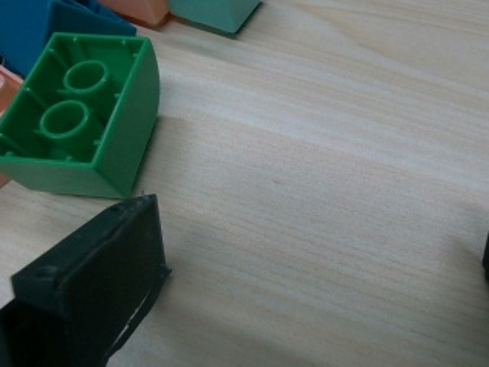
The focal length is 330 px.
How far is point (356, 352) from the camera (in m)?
0.09
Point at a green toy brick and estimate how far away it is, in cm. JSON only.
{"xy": [77, 128], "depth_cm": 9.2}
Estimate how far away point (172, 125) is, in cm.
12.1
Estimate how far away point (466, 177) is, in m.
0.11
